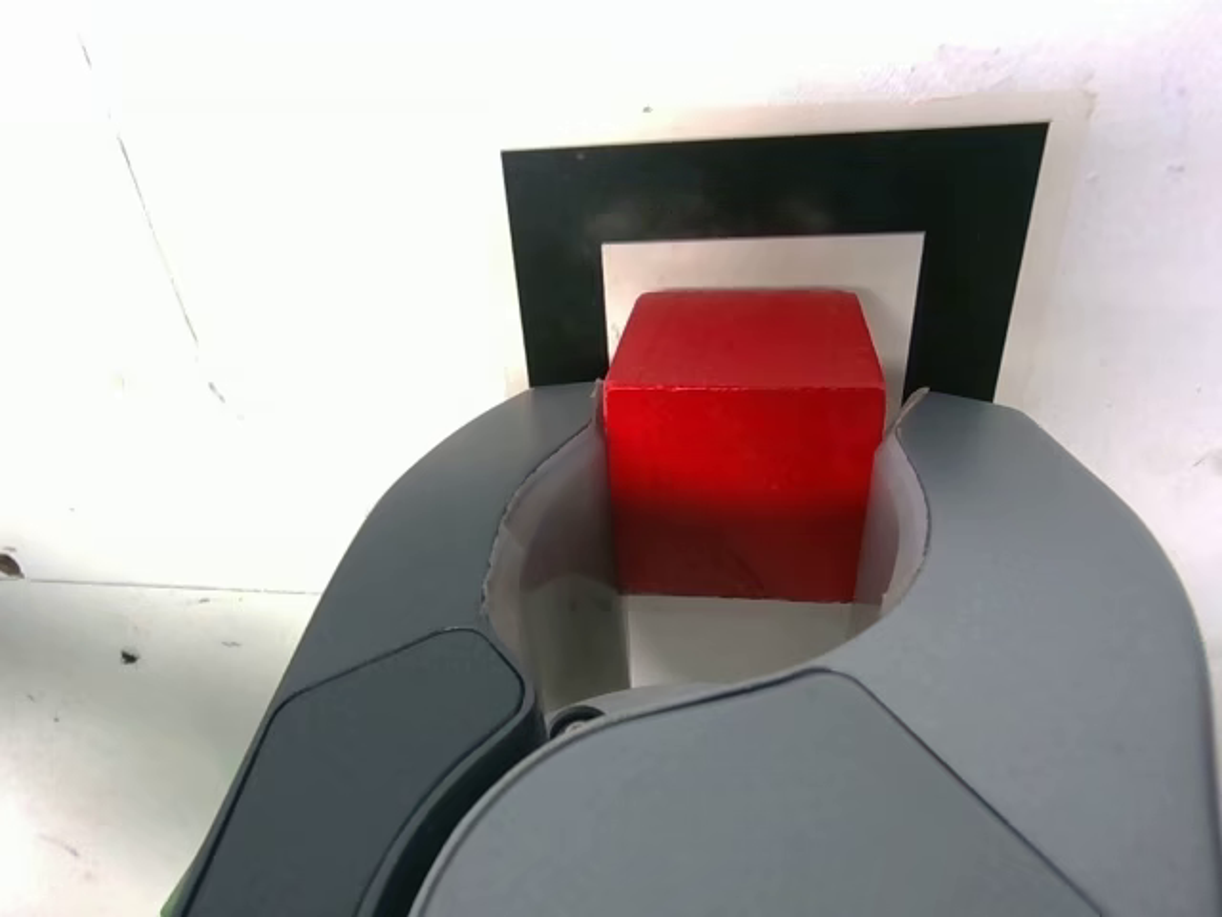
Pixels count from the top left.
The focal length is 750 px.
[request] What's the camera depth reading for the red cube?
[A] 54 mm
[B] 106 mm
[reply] B
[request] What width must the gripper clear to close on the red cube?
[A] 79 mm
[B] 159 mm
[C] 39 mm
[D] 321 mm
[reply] C
